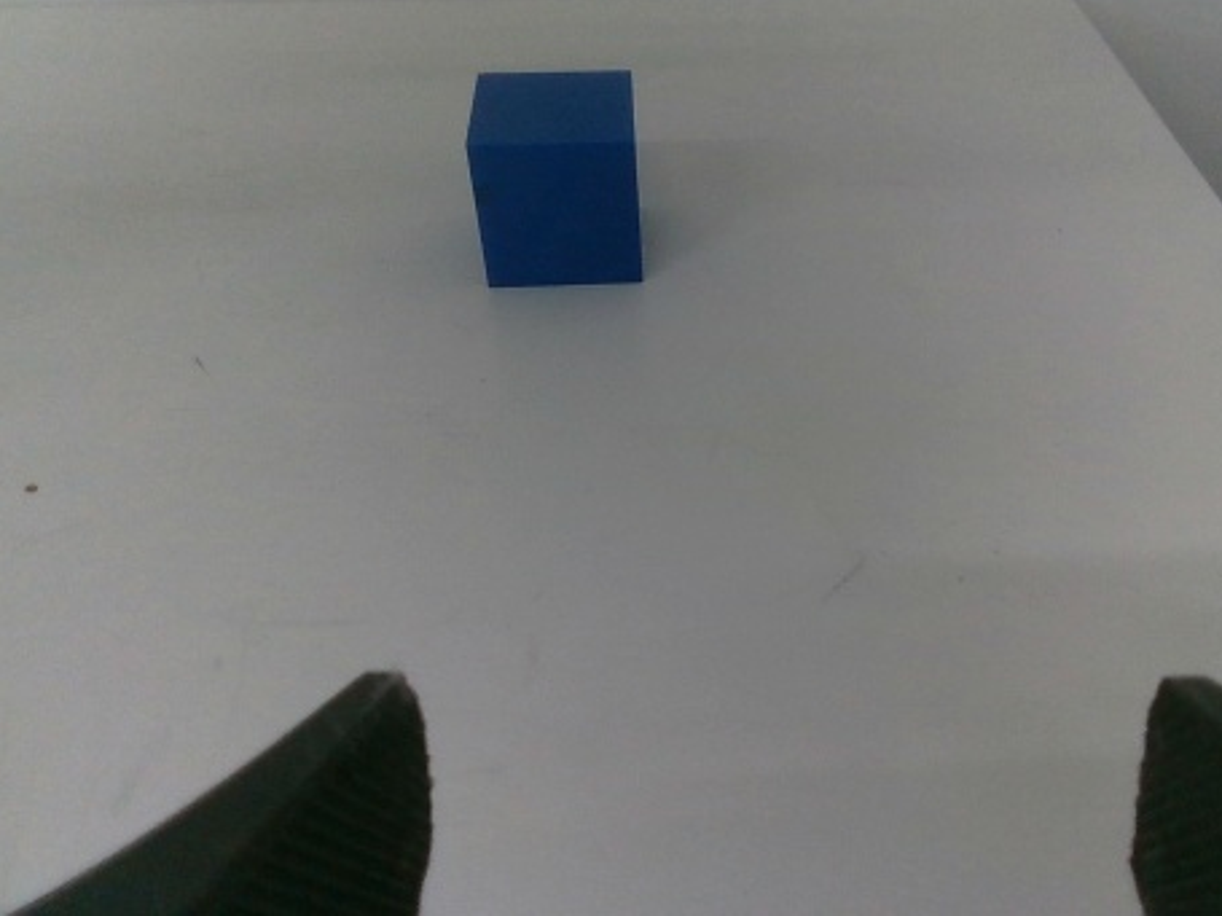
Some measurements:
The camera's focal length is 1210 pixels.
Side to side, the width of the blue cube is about 5cm.
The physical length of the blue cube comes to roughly 7cm.
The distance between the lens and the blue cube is 38cm.
